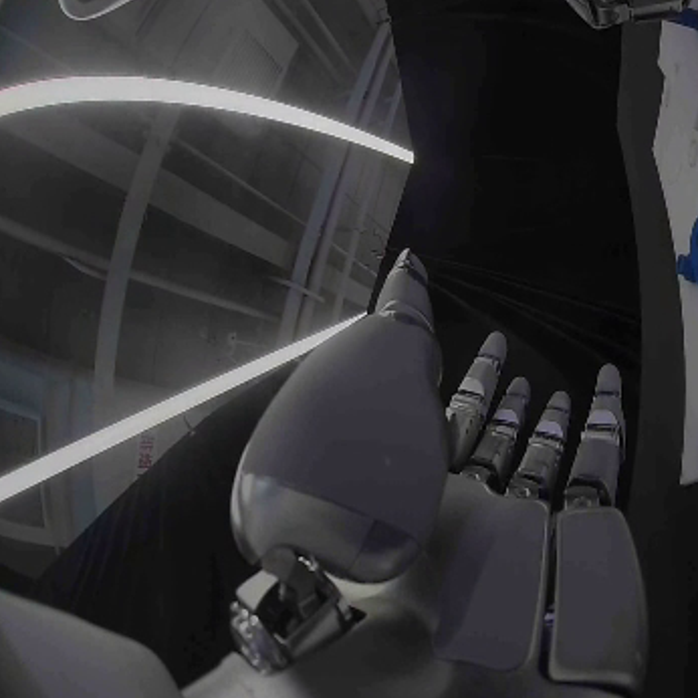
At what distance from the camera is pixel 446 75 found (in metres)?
1.049

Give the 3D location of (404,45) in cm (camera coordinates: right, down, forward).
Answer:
(22.6, -125.3, 105.0)

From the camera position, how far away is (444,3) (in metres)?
0.770

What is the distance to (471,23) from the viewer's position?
0.776 metres

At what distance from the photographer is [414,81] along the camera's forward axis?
3.901ft

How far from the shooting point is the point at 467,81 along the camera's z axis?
1.009 metres

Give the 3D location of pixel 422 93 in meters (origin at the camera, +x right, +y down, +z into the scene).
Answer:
(0.365, -1.136, 1.221)

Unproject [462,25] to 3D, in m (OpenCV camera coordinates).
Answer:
(0.453, -1.165, 0.805)

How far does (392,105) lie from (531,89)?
2.061m

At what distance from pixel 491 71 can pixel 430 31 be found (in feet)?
1.118

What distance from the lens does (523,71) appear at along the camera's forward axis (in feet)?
2.582

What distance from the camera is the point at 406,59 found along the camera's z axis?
3.638 feet

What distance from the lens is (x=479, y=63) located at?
89.7 centimetres

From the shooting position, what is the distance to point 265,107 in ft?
4.234
